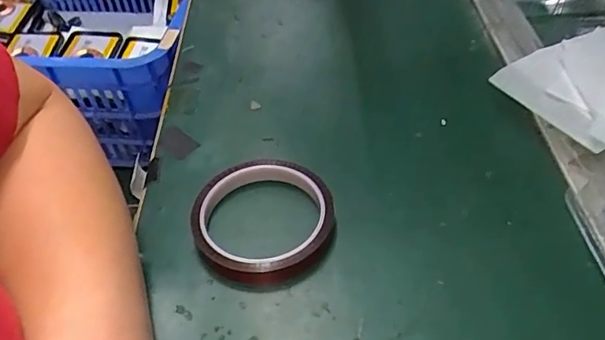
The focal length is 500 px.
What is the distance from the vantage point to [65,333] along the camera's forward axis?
0.219m

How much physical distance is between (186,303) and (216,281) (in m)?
0.022

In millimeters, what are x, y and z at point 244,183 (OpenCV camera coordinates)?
(-42, 10, 360)

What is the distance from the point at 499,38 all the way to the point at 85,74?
44.5 centimetres

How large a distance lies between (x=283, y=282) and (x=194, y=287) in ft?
0.177

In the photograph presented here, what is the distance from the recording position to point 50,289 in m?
0.233

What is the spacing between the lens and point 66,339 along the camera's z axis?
8.56 inches

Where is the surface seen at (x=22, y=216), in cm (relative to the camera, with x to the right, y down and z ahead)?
(-14.1, 2.3, 25.3)

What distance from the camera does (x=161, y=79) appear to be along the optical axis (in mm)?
569

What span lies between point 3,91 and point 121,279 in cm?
11.9

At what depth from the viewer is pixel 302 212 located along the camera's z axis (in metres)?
0.343

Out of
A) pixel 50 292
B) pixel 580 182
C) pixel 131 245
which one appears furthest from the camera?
pixel 580 182

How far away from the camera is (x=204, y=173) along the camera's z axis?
368 millimetres

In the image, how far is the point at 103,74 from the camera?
1.846 ft

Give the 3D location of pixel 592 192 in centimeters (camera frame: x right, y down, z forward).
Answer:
(19.2, 1.5, 33.1)

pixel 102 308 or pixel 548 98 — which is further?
pixel 548 98

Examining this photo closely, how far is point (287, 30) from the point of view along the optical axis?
0.507m

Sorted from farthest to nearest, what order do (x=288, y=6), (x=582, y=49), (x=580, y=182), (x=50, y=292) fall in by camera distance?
(x=288, y=6) → (x=582, y=49) → (x=580, y=182) → (x=50, y=292)

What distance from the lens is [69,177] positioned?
28.4 centimetres

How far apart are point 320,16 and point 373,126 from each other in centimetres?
12.7

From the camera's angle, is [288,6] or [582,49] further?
[288,6]

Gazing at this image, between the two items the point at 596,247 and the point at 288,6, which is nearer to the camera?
the point at 596,247

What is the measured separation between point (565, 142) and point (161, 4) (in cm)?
68.3
